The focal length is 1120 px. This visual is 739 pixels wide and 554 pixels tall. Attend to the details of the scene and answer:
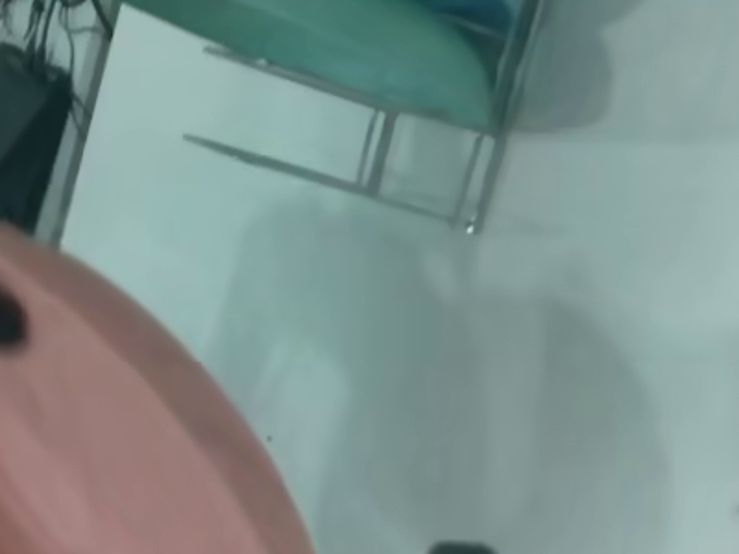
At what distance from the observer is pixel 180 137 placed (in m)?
0.725

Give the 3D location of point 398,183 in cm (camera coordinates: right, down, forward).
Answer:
(1.3, -4.2, 50.6)

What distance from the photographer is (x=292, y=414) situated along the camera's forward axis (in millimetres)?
547

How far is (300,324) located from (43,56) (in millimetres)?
1008

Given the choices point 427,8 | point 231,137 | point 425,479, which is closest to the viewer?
point 427,8

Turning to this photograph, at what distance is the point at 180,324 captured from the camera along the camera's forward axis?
2.230 feet

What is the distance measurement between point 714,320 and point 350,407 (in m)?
0.199

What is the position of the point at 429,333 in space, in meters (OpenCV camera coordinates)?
(0.025, 0.023, 0.467)

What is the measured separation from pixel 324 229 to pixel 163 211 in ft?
0.681

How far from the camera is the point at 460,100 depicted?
0.411 m

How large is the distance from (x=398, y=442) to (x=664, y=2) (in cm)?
20.0

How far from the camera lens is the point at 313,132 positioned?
58.0 cm

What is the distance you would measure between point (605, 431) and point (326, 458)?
0.174 meters

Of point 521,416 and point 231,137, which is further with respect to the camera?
point 231,137

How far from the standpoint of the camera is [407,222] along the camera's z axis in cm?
49.5

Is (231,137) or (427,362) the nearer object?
(427,362)

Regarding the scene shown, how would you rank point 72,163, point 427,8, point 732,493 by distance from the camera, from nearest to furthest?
point 732,493, point 427,8, point 72,163

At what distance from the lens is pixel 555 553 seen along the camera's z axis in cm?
38.4

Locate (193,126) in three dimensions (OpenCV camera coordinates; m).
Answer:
(-0.111, -0.095, 0.710)

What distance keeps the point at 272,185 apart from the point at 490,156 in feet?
0.602

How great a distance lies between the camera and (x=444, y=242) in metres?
0.470

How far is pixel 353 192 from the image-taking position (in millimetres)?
537

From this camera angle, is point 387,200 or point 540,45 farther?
point 387,200
